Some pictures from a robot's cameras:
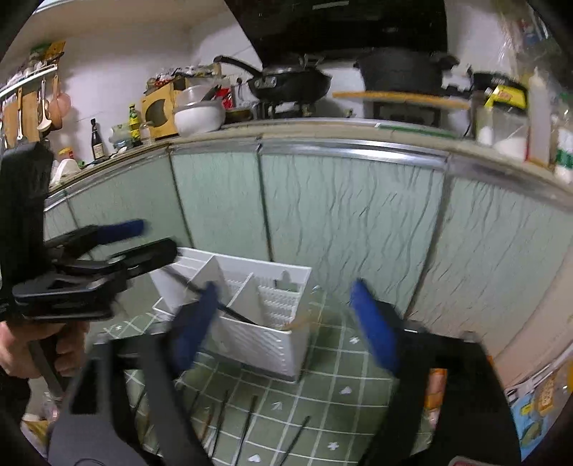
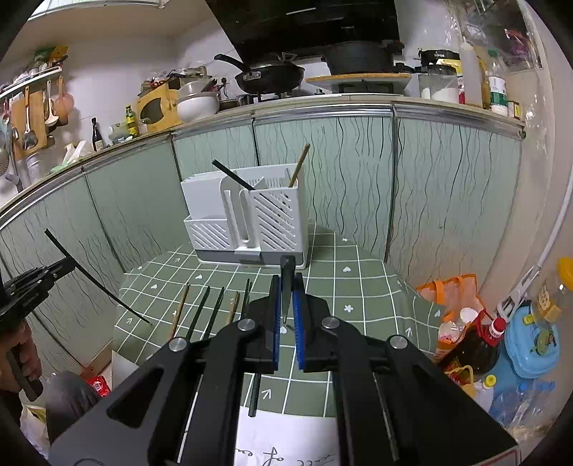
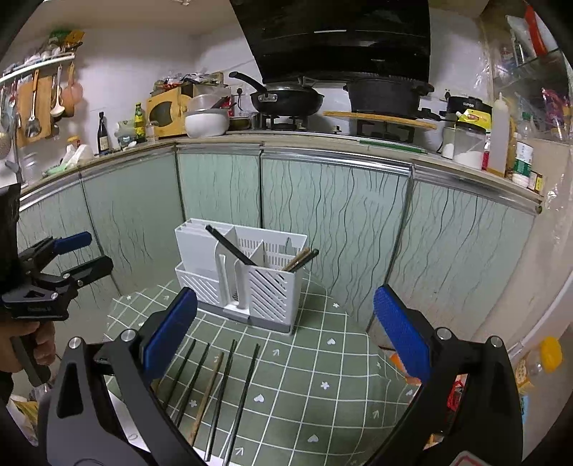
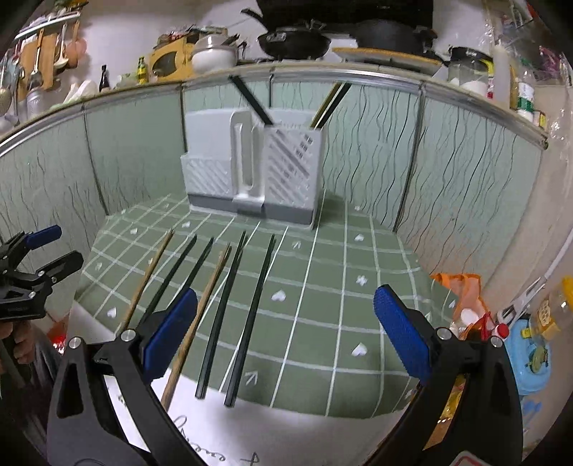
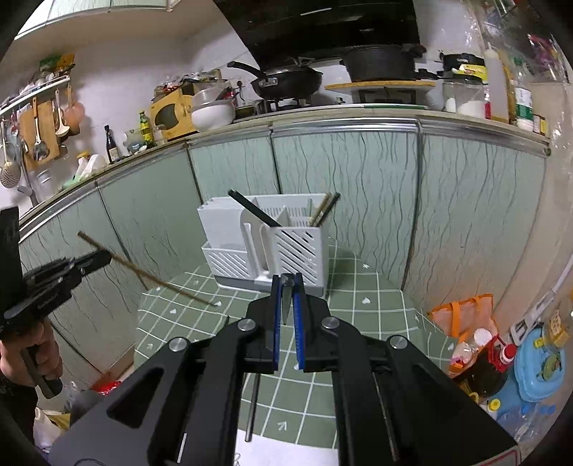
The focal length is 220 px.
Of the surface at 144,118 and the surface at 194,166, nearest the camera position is the surface at 194,166.
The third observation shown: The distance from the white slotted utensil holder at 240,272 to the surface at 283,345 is 166 mm.
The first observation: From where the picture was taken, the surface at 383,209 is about 444 mm away.
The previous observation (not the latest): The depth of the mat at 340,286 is 262 mm.
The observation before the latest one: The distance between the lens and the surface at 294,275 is 277 mm.
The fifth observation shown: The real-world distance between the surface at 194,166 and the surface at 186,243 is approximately 361 mm.
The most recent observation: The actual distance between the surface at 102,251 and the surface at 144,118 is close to 1373 mm.
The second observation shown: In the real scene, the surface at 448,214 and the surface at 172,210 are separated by 1111 mm, point to point.
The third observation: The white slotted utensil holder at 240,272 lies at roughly 351 mm from the camera.
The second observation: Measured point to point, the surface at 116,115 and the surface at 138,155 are 663 mm apart.
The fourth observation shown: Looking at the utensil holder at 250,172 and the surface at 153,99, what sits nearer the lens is the utensil holder at 250,172.
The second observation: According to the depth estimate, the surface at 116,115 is 951 mm from the camera.
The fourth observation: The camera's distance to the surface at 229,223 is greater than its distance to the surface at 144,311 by 157 mm.
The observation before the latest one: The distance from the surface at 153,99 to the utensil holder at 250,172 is 705 mm.
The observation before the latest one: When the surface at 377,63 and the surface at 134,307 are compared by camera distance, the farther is the surface at 377,63.
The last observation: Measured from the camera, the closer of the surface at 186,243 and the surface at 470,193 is the surface at 470,193.
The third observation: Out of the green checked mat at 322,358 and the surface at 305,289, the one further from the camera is the surface at 305,289.
